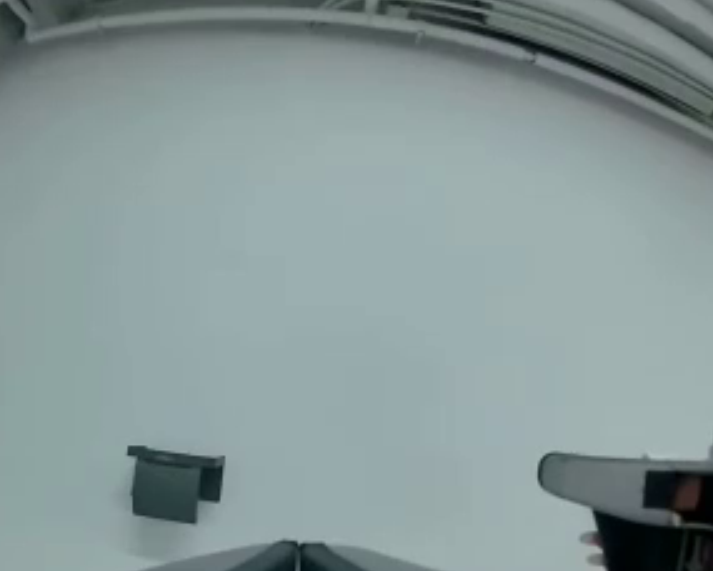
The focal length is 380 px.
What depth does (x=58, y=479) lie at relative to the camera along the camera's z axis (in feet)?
1.919

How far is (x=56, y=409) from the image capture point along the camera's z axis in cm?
64.6

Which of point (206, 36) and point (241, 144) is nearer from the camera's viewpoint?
point (241, 144)

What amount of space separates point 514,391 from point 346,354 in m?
0.409

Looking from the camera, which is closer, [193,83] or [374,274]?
[374,274]

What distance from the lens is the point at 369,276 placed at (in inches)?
35.83

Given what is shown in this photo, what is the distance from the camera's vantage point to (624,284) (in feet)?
3.494

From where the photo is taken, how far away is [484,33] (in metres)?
1.402

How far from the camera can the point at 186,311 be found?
2.612 ft

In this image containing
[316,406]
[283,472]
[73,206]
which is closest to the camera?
[283,472]

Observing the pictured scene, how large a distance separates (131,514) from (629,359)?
1312mm

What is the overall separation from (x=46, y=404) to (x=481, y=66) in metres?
1.745

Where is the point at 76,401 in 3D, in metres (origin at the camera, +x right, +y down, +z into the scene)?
(-0.617, 0.240, 0.664)

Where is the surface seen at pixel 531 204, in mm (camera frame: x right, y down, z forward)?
(514, -247, 1109)

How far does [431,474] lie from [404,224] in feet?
1.992

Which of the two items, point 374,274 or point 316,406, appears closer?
point 316,406

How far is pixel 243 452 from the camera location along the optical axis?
69.4 cm

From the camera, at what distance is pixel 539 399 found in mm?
862

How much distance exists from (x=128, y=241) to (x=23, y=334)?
0.355 meters

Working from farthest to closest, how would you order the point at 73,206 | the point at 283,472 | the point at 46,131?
the point at 46,131 > the point at 73,206 > the point at 283,472

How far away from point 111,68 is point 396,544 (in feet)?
5.503

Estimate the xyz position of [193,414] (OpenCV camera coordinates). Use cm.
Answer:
(-33.8, 26.5, 70.6)

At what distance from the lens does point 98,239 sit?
836mm
